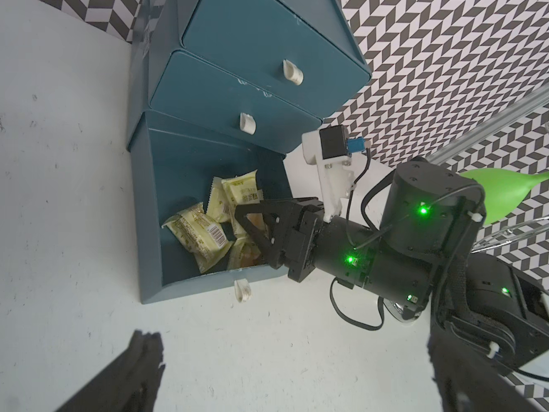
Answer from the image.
Before grasping the bottom drawer at (189, 163), should you move the gripper right?
1: No
2: Yes
1
how far away is the bottom drawer at (189, 163) from the camera in this shot
1: 0.386 m
2: 2.755 m
3: 1.430 m
4: 0.743 m
1
